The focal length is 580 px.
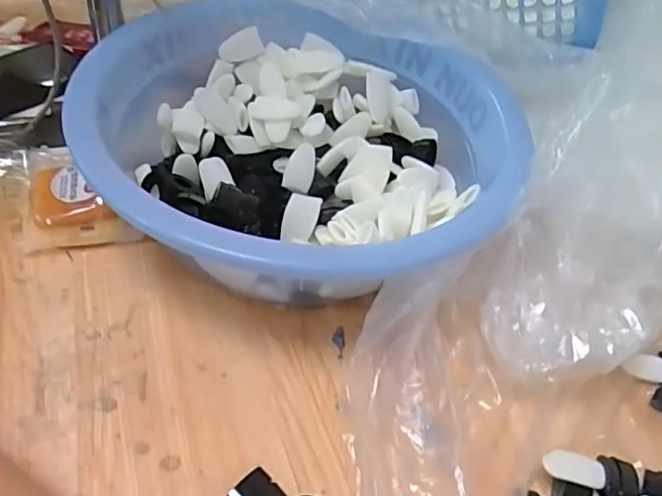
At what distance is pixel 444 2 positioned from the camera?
0.553m

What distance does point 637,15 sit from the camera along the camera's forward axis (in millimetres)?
539

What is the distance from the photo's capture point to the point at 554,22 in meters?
0.536

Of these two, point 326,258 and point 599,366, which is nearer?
point 326,258

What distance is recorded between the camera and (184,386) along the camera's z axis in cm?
38.8

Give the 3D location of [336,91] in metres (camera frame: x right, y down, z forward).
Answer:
(0.006, -0.154, 0.572)

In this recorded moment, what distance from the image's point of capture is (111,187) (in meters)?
0.354

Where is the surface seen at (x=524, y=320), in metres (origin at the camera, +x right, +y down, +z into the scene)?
(0.135, 0.050, 0.409)

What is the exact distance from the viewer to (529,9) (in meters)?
0.543

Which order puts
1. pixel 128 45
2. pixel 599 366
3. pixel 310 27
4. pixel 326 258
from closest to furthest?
pixel 326 258 → pixel 599 366 → pixel 128 45 → pixel 310 27

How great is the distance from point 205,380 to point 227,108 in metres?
0.258

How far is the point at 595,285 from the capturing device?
1.310 ft

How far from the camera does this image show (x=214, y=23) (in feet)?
1.749

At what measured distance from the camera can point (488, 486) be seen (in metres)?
0.354

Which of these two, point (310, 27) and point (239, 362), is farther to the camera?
point (310, 27)

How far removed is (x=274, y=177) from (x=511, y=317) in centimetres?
24.1

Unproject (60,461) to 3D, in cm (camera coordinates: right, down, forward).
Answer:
(-16.4, 13.0, 34.5)

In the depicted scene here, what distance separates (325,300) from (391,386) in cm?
9.4

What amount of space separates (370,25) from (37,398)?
1.384 feet

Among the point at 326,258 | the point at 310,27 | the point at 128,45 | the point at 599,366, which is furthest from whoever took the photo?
the point at 310,27

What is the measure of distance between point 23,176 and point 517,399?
17.84 inches

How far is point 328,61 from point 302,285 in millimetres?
272

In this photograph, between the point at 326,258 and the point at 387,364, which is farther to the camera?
the point at 387,364
